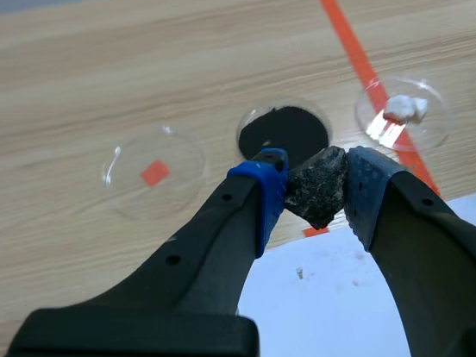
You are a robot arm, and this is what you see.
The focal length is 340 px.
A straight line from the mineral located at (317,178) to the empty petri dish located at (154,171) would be 21 cm long.
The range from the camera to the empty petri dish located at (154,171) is 31 cm.
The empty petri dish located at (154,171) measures 9 cm across.
